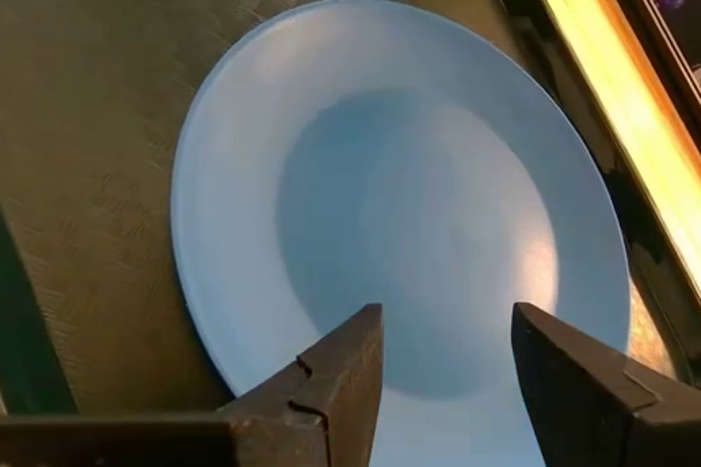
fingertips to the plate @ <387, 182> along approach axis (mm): 115
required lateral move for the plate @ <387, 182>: left
